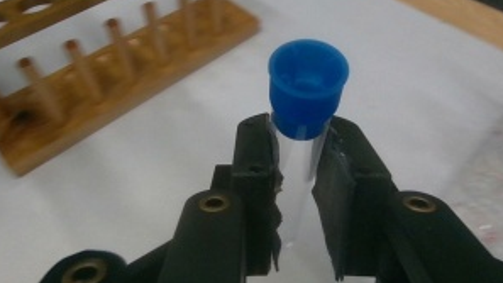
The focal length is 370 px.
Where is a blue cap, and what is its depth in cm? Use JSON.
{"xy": [307, 63], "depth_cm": 6.4}
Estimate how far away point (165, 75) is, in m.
0.304
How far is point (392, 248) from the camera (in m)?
0.072
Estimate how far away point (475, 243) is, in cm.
6.0
